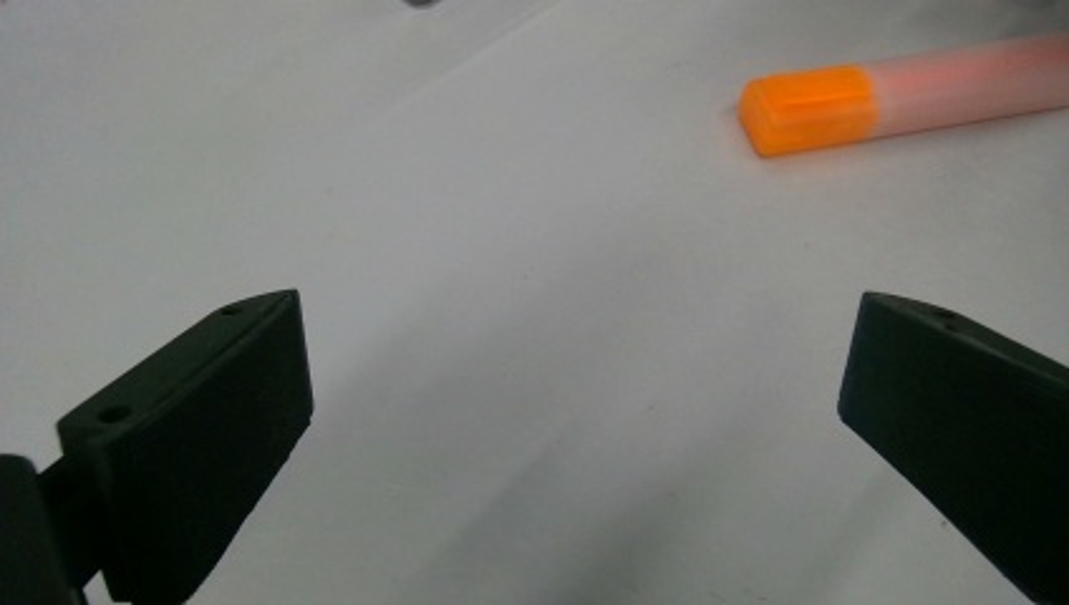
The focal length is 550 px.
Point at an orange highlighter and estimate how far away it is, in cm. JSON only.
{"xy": [848, 104], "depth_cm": 17.6}
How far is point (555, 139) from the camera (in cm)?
19.7
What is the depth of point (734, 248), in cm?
16.9
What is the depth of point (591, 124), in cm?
20.0
